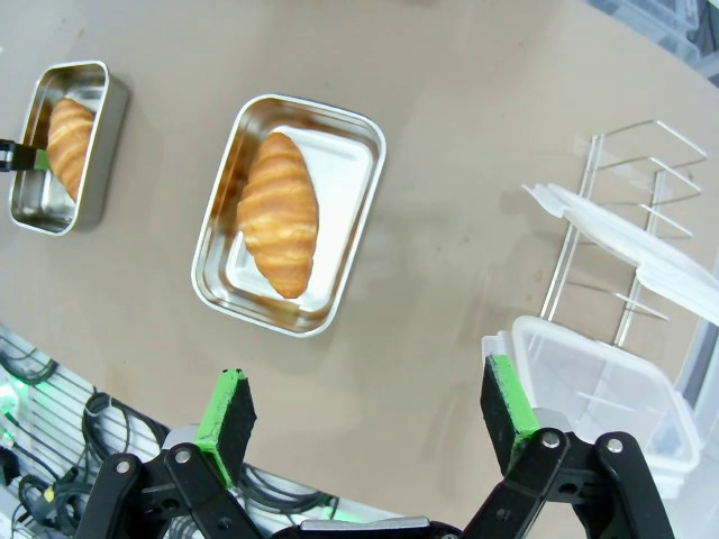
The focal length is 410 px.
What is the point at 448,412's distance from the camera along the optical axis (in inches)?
14.91

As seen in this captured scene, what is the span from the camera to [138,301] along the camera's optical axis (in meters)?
0.389

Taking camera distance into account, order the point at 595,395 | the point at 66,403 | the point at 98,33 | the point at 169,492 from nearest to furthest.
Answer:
the point at 169,492 < the point at 595,395 < the point at 98,33 < the point at 66,403

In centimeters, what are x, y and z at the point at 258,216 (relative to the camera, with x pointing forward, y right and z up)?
(32.6, -8.3, 5.1)

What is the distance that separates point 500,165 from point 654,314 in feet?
0.756

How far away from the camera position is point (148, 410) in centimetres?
40.1

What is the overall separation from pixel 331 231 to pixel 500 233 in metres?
0.155

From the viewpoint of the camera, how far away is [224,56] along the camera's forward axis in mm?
359

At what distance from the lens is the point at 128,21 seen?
36.1 cm

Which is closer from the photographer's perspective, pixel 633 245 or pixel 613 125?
pixel 633 245

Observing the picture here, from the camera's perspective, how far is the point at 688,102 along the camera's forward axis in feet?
1.077

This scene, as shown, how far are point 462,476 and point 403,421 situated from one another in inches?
3.65

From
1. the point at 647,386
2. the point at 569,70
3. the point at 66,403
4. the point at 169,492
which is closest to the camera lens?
the point at 169,492

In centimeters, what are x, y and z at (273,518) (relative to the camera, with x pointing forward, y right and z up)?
(55.4, -13.6, -37.5)

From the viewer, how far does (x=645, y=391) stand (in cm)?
29.9

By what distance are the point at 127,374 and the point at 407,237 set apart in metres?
0.337

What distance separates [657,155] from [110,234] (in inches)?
23.35

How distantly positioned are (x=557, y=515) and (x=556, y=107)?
0.448 metres

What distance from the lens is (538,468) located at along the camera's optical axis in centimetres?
7.8

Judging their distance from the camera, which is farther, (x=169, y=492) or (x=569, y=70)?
(x=569, y=70)

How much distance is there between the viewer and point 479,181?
1.170ft

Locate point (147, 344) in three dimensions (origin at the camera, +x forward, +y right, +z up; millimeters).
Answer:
(393, -227, -70)

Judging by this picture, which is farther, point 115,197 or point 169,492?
point 115,197
